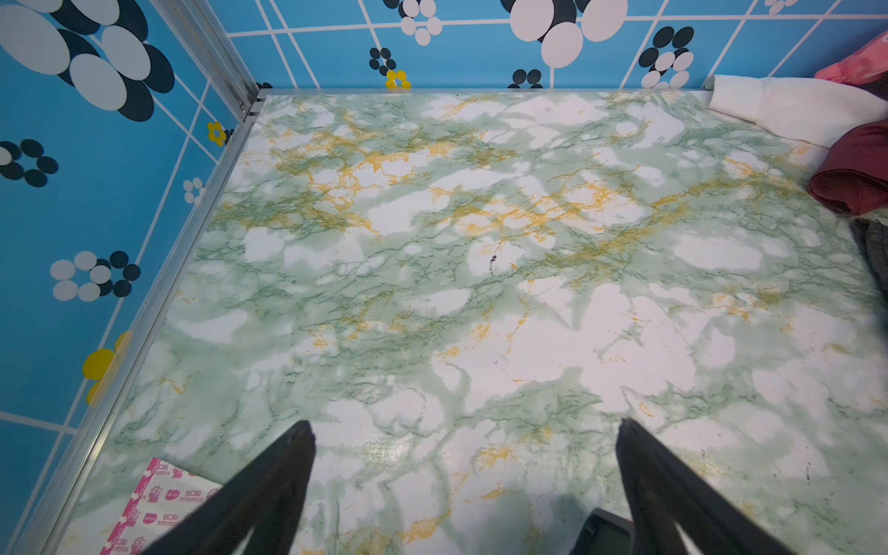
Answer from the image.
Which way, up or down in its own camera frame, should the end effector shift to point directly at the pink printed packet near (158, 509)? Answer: Down, in the camera frame.
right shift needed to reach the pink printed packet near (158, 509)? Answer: no
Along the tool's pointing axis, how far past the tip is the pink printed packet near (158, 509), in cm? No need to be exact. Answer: Approximately 7 cm.
